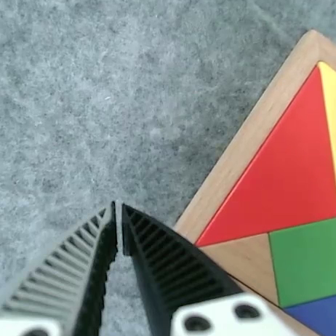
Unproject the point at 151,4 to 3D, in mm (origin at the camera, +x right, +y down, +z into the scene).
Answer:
(-8, -72, 144)

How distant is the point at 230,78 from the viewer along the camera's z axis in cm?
14.9

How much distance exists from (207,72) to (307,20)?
0.165 feet

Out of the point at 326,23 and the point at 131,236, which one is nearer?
the point at 131,236

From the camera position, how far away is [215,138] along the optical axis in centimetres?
14.9

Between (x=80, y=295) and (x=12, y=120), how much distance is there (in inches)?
3.59

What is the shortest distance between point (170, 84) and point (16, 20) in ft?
0.23

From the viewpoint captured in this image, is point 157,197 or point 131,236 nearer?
point 131,236

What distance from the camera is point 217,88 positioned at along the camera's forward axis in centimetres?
14.9

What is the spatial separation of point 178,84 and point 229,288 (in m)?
0.09

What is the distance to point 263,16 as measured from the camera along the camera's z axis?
0.15 m

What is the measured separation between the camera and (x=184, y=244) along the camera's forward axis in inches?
4.16

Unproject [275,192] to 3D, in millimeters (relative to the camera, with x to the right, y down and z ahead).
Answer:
(49, 11, 150)

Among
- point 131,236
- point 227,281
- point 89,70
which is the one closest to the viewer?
point 227,281

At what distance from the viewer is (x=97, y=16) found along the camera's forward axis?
14.2 centimetres

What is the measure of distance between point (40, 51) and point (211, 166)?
9.0 centimetres

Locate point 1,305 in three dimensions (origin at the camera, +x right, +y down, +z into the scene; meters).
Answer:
(-0.041, 0.034, 0.080)

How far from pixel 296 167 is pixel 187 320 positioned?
0.326ft

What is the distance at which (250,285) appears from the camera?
5.99 inches

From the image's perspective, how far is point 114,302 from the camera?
0.489 feet

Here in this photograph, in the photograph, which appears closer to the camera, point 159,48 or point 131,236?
point 131,236

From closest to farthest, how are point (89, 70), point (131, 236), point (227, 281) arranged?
point (227, 281) → point (131, 236) → point (89, 70)

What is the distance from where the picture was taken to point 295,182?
5.94 inches
